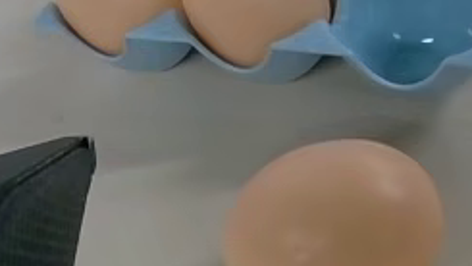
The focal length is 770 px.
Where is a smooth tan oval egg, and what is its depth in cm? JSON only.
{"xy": [336, 230], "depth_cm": 15.6}
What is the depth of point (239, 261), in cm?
15.7
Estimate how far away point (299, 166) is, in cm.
16.3
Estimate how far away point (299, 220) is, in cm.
15.7
